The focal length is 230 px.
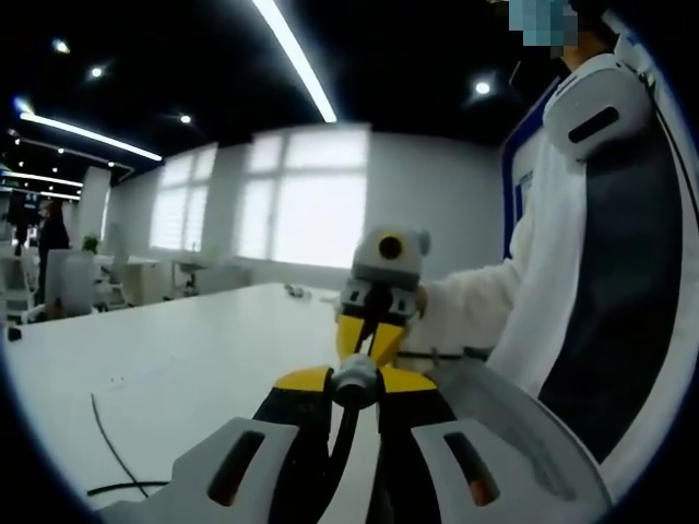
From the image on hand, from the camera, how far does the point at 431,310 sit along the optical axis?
32.6cm

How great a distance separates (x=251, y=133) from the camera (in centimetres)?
259.7

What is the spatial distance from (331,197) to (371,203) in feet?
1.49

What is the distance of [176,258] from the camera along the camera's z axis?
282.7 cm

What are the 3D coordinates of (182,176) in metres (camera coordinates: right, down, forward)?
(-2.754, -1.413, 2.807)

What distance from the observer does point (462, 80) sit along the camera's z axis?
61.34 inches

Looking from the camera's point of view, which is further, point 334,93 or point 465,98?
point 334,93

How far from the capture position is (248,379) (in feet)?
1.64

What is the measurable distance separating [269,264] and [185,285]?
1.34m

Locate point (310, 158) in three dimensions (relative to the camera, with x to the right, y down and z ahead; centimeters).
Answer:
(-49.4, -123.3, 250.0)

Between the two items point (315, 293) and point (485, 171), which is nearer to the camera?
point (315, 293)

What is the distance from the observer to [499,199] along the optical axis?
2163 millimetres

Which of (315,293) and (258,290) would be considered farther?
(315,293)

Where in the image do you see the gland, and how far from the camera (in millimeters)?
[355, 383], 90 millimeters

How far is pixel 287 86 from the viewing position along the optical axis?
6.460 feet

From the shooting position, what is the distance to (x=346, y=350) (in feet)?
0.53

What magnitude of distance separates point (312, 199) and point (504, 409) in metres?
2.57

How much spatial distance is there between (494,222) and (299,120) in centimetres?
263.8
